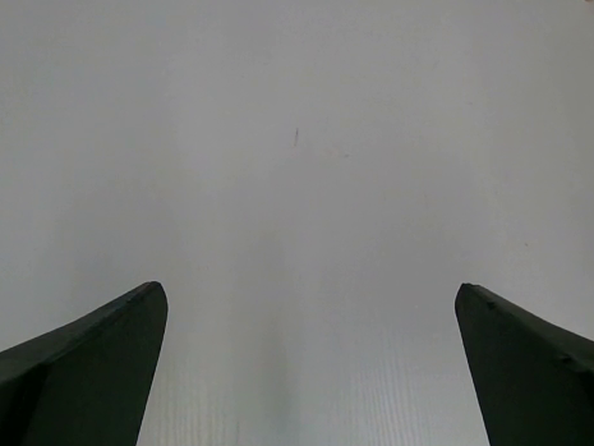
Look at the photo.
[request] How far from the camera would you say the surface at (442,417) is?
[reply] 0.367 m from the camera.
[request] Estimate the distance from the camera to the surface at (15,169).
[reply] 0.419 m, roughly.
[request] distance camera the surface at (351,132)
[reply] It's 0.440 m away.
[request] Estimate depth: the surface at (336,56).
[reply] It's 0.464 m away.
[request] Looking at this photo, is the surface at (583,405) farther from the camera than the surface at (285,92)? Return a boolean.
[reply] false
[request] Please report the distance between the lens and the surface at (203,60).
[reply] Roughly 0.457 m.
